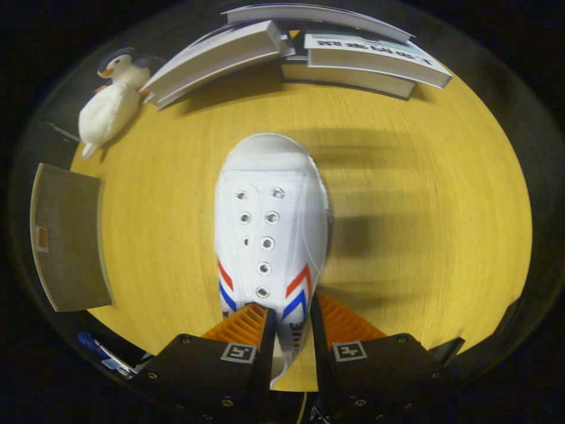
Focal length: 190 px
line length the white shoe at [270, 235] to pixel [227, 99]: 22.6cm.
pixel [370, 235] depth: 15.9cm.
the white shoe at [270, 235] depth from viewpoint: 12.0cm.
